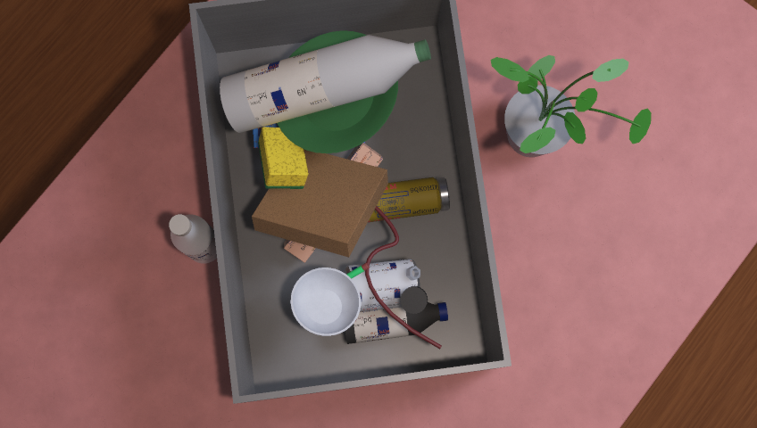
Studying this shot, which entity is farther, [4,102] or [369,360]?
[4,102]

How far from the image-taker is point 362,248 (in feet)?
5.830

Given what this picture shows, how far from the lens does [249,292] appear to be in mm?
1764

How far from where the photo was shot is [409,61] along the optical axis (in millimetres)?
1551

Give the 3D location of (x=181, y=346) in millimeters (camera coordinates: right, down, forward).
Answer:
(-322, 217, 1752)

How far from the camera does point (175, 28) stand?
262.7 centimetres

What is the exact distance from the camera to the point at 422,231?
178.2cm

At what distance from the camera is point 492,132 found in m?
1.813

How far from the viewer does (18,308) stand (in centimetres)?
176.1

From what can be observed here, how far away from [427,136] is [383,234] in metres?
0.182

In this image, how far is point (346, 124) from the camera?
1633 mm

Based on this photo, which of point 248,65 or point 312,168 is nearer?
point 312,168

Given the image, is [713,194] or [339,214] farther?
[713,194]

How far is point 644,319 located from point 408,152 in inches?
18.83

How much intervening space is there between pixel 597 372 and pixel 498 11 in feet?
2.082

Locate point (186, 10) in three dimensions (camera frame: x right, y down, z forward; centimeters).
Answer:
(-47.3, -50.1, 263.5)

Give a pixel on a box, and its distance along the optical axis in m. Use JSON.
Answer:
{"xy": [324, 204], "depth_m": 1.609}

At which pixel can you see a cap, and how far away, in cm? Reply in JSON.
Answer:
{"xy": [413, 300], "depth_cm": 162.8}

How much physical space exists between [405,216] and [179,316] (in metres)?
0.406
